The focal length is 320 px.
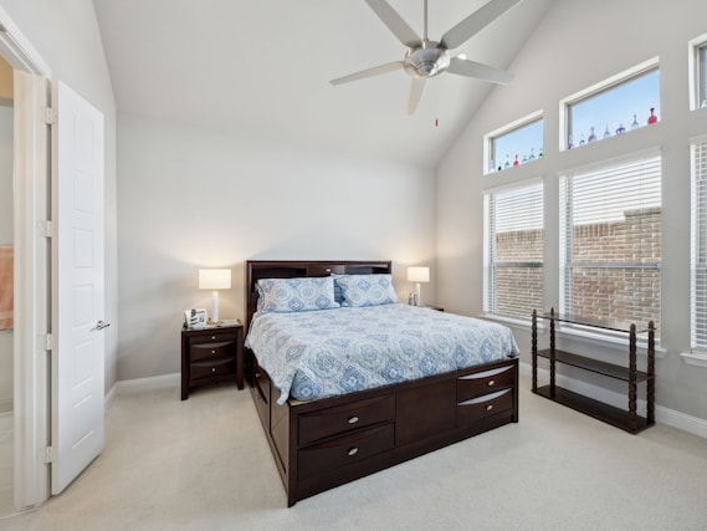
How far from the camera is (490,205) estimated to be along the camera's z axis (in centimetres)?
436

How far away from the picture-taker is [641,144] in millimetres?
2751

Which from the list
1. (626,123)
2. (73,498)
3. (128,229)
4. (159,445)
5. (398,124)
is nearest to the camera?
(73,498)

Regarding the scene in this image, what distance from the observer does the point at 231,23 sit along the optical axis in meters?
3.02

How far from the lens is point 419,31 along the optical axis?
10.9 ft

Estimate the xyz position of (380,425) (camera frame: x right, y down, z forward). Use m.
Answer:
(0.19, 1.07, 2.11)

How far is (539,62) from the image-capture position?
3592 mm

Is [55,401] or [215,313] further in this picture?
[215,313]

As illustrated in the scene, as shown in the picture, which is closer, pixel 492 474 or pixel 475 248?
pixel 492 474

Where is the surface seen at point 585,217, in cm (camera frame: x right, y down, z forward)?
(246, -51, 324)

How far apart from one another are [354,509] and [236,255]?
3.03m

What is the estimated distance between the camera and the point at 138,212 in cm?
360

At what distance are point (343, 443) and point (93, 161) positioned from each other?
2539mm

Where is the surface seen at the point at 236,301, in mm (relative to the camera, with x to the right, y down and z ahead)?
(-1434, 446, 4041)

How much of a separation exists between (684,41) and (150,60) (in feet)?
15.5

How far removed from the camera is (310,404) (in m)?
1.89

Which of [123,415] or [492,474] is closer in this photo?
[492,474]

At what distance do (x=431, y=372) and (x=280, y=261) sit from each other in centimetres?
251

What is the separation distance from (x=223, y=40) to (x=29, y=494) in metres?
3.71

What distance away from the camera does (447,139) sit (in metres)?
4.80

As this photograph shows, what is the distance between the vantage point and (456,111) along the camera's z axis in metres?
4.37

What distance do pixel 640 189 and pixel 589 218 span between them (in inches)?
19.1

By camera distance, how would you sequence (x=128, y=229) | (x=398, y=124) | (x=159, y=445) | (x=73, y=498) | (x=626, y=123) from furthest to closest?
1. (x=398, y=124)
2. (x=128, y=229)
3. (x=626, y=123)
4. (x=159, y=445)
5. (x=73, y=498)
